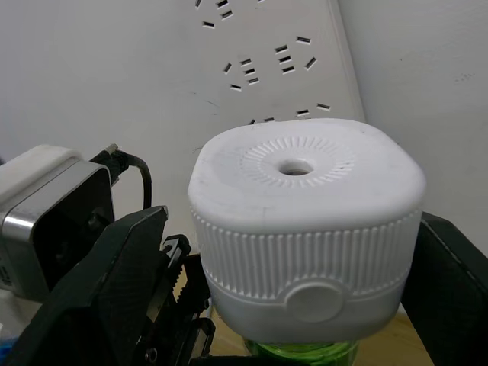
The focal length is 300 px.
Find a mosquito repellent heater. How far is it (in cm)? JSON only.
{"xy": [307, 209], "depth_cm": 5.9}
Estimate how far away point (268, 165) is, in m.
0.078
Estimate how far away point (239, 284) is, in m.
0.066
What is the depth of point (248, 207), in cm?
6.2
